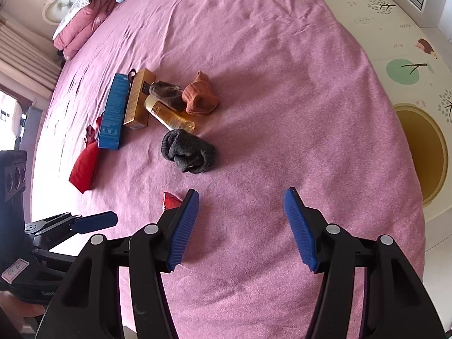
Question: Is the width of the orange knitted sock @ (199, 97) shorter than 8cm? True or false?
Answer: True

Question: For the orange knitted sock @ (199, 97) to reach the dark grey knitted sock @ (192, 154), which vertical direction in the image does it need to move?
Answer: Down

